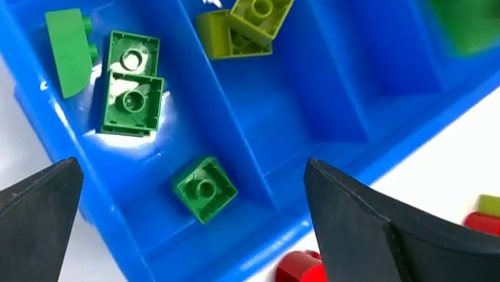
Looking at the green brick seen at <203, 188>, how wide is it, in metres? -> 0.033 metres
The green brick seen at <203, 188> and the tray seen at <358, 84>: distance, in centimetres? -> 16.5 centimetres
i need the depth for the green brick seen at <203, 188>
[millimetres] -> 261 millimetres
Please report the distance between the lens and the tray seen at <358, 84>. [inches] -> 13.0 inches
